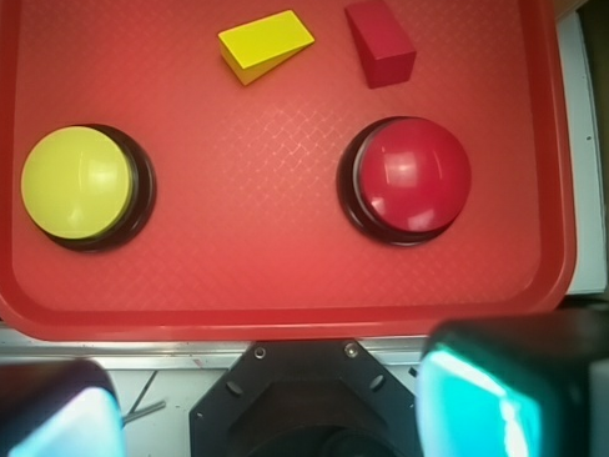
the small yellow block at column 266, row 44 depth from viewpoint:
272 millimeters
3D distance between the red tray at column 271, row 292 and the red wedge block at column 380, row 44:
183 millimeters
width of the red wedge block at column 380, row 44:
34 millimeters
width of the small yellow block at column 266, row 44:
34 millimeters
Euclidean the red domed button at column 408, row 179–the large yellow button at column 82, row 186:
202 millimeters
